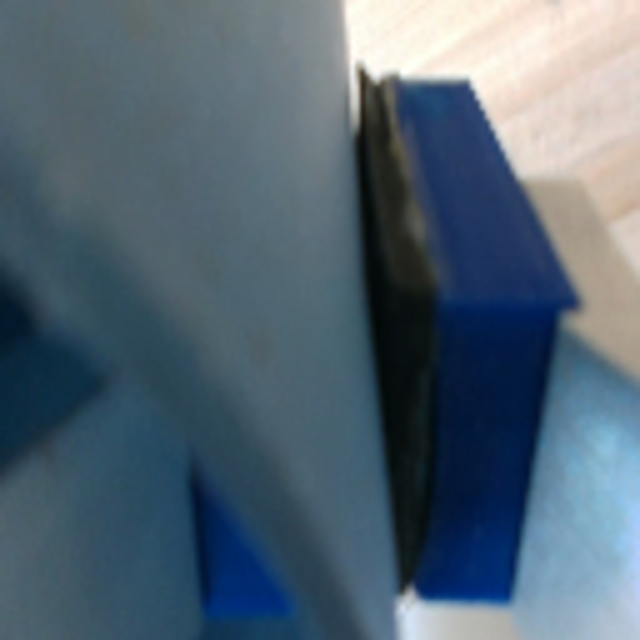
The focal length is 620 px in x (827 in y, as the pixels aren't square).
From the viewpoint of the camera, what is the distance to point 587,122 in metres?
0.299

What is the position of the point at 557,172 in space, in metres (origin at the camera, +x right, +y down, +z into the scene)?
(0.118, -0.055, 0.311)

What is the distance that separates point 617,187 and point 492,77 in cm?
8.5

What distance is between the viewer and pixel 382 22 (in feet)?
0.891

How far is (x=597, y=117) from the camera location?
0.298 metres

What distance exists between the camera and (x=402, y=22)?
272mm

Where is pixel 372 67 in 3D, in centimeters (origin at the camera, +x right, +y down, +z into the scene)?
(2.3, -8.5, 28.1)

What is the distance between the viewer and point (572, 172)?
12.25 inches

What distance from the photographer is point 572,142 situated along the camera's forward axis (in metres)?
0.304

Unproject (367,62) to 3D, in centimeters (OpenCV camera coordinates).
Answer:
(2.1, -8.6, 28.0)

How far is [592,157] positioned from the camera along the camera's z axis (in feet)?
1.010

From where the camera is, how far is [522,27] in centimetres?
27.6

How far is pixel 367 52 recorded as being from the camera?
277mm

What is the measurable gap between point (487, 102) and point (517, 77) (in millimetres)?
15
